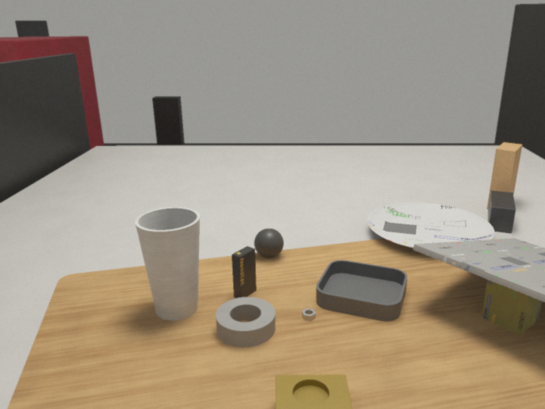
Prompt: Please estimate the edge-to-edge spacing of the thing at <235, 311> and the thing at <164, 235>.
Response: 0.033 m.

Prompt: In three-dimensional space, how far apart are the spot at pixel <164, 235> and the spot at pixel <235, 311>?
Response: 0.110 m.

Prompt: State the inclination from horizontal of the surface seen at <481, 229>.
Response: 23 degrees.

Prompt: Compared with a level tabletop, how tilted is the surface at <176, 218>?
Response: 85 degrees.

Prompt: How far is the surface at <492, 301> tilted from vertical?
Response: 0 degrees.

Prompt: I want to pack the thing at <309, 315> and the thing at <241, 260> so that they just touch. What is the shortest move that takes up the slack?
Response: 0.072 m.

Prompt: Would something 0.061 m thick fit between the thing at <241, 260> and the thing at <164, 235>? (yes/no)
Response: No.

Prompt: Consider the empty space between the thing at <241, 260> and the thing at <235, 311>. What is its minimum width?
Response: 0.023 m.

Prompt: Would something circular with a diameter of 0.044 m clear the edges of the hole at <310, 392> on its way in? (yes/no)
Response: No.

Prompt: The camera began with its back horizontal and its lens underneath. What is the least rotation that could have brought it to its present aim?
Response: 69 degrees.

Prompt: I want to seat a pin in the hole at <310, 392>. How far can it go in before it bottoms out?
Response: 0.006 m.

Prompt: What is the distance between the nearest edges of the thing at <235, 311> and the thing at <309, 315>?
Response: 0.032 m.

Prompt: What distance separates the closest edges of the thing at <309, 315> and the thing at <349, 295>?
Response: 0.016 m.

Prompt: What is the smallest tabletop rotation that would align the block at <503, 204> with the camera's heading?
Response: 23 degrees.

